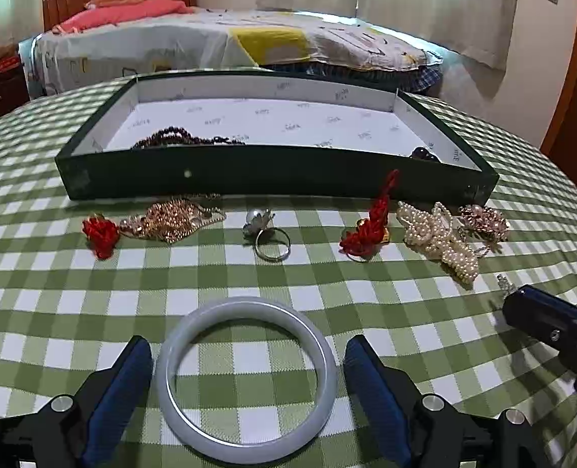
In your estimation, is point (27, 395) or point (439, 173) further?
point (439, 173)

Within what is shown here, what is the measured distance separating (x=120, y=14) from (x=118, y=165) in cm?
209.5

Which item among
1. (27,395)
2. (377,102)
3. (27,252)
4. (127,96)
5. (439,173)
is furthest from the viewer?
(377,102)

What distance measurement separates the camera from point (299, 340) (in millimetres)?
126

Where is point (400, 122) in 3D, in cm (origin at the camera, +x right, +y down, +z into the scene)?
(14.2, -14.0, 35.6)

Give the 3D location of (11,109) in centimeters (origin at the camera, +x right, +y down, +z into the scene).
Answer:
(-169.3, -86.2, 125.8)

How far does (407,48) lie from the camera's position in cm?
124.8

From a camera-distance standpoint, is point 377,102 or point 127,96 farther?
point 377,102

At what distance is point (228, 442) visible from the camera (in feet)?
0.286

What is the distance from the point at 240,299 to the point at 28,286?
11.8 centimetres

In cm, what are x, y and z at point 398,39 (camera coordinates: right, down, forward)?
(62.8, -106.3, 137.6)

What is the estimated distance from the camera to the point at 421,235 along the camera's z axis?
0.181m

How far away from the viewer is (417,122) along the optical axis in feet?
1.087

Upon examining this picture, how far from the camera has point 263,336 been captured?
5.00 inches

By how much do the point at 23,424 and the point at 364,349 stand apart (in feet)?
0.373

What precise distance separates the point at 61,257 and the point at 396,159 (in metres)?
0.214

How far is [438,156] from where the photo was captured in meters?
0.298

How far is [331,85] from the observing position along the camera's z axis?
35.4cm

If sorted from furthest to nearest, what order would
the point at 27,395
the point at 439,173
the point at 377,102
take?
the point at 377,102
the point at 439,173
the point at 27,395

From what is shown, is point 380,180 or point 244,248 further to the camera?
point 380,180

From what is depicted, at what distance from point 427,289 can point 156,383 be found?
14.4 cm

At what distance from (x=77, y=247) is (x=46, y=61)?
190.8 cm

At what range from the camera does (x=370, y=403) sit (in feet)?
0.286
